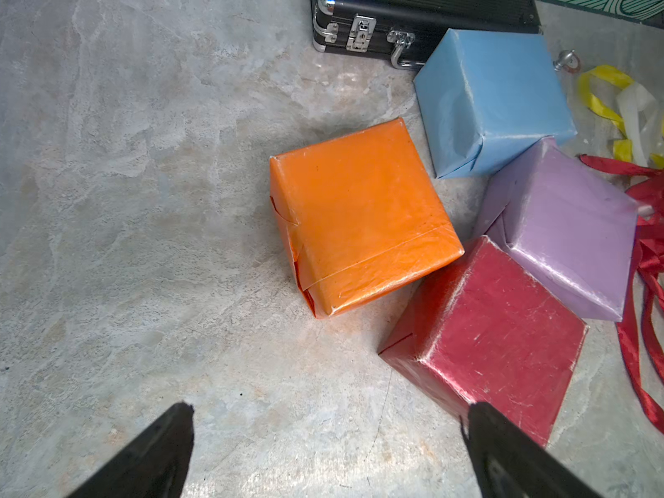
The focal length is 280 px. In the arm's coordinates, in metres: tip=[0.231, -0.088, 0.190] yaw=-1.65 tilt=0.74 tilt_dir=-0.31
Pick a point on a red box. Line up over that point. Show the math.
Red box: pixel (485, 339)
Where the gripper would land: (290, 358)
Error right in the picture ≈ 0.158 m
Error up in the picture ≈ 0.017 m
Picture right, in the arm's axes = (cos(yaw), sin(yaw)) = (cos(-1.65), sin(-1.65)) = (-0.079, -0.997)
Picture up, in the arm's axes = (-sin(yaw), cos(yaw)) = (0.997, -0.079)
Move = error right · picture right + error up · picture up = 0.158 · (-0.079, -0.997) + 0.017 · (0.997, -0.079) = (0.004, -0.159) m
Goal = tip + move = (0.231, -0.088) + (0.004, -0.159) = (0.235, -0.247) m
Length of the move = √(0.004² + (-0.159)²) = 0.159 m
Lined up to begin with (within 0.02 m)? 0.159 ≥ 0.02, so no
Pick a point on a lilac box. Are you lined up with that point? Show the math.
Lilac box: pixel (557, 216)
Where the gripper would land: (290, 358)
Error right in the picture ≈ 0.254 m
Error up in the picture ≈ 0.125 m
Picture right, in the arm's axes = (cos(yaw), sin(yaw)) = (cos(-1.65), sin(-1.65)) = (-0.079, -0.997)
Picture up, in the arm's axes = (-sin(yaw), cos(yaw)) = (0.997, -0.079)
Move = error right · picture right + error up · picture up = 0.254 · (-0.079, -0.997) + 0.125 · (0.997, -0.079) = (0.105, -0.263) m
Goal = tip + move = (0.231, -0.088) + (0.105, -0.263) = (0.336, -0.351) m
Length of the move = √(0.105² + (-0.263)²) = 0.283 m
Lined up (within 0.02 m)? 0.283 ≥ 0.02, so no
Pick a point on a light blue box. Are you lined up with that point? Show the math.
Light blue box: pixel (491, 97)
Where the gripper would land: (290, 358)
Error right in the picture ≈ 0.196 m
Error up in the picture ≈ 0.246 m
Picture right, in the arm's axes = (cos(yaw), sin(yaw)) = (cos(-1.65), sin(-1.65)) = (-0.079, -0.997)
Picture up, in the arm's axes = (-sin(yaw), cos(yaw)) = (0.997, -0.079)
Move = error right · picture right + error up · picture up = 0.196 · (-0.079, -0.997) + 0.246 · (0.997, -0.079) = (0.230, -0.215) m
Goal = tip + move = (0.231, -0.088) + (0.230, -0.215) = (0.461, -0.303) m
Length of the move = √(0.230² + (-0.215)²) = 0.315 m
Lined up (within 0.02 m)? 0.315 ≥ 0.02, so no
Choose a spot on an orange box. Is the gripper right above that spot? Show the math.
Orange box: pixel (366, 230)
Where the gripper would land: (290, 358)
Error right in the picture ≈ 0.053 m
Error up in the picture ≈ 0.100 m
Picture right, in the arm's axes = (cos(yaw), sin(yaw)) = (cos(-1.65), sin(-1.65)) = (-0.079, -0.997)
Picture up, in the arm's axes = (-sin(yaw), cos(yaw)) = (0.997, -0.079)
Move = error right · picture right + error up · picture up = 0.053 · (-0.079, -0.997) + 0.100 · (0.997, -0.079) = (0.096, -0.061) m
Goal = tip + move = (0.231, -0.088) + (0.096, -0.061) = (0.327, -0.149) m
Length of the move = √(0.096² + (-0.061)²) = 0.114 m
Lined up (within 0.02 m)? 0.114 ≥ 0.02, so no
